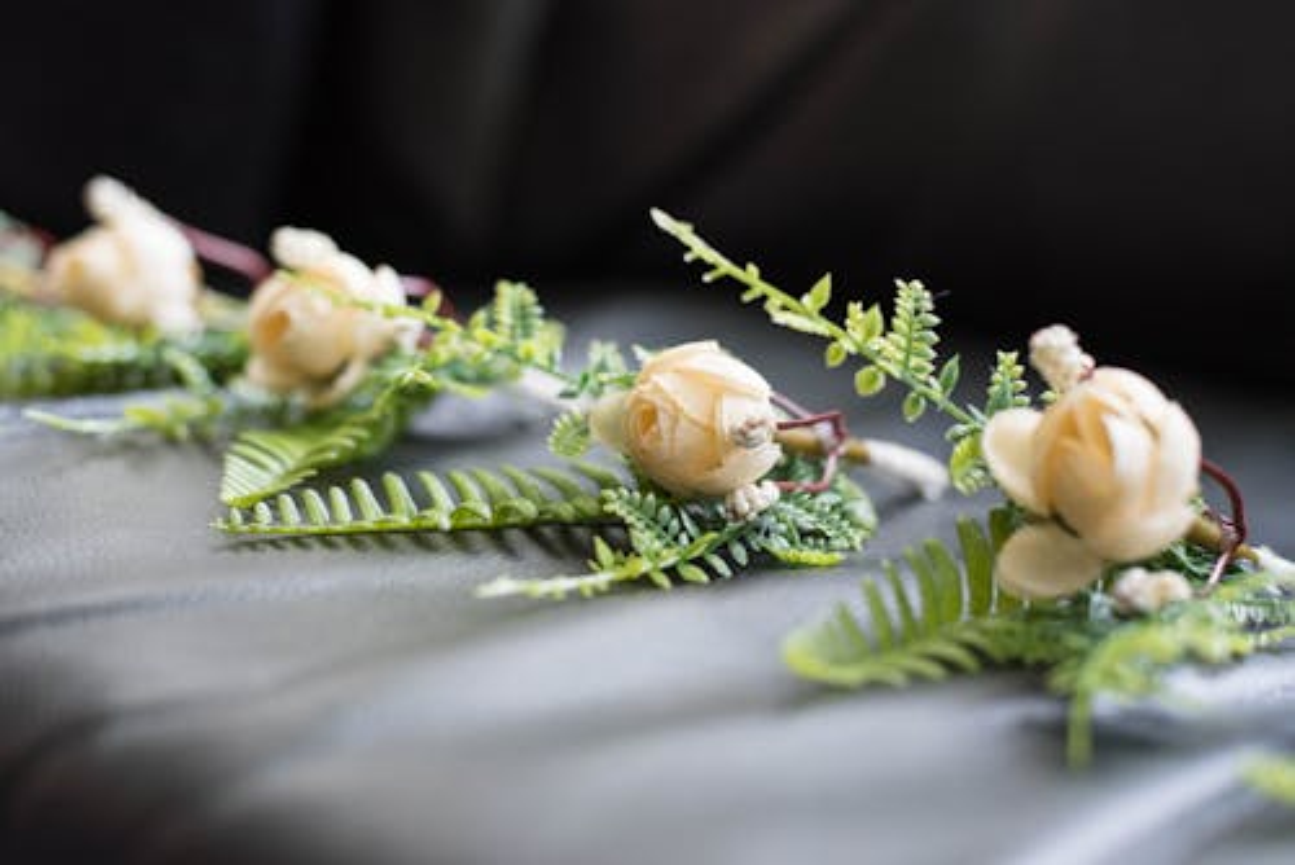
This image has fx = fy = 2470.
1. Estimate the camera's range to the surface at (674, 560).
The surface at (674, 560) sits about 0.381 meters away.
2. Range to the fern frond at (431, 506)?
0.415 meters or so.
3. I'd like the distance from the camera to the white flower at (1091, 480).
Looks like 0.349 meters.
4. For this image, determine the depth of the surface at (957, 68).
Approximately 0.555 meters.
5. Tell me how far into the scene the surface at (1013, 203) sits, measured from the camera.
I'd estimate 0.551 meters.
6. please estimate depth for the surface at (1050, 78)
The surface at (1050, 78) sits about 0.537 meters away.
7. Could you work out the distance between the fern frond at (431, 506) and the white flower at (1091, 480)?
roughly 0.119 meters
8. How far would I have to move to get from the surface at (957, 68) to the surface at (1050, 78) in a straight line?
Straight line: 0.026 meters.
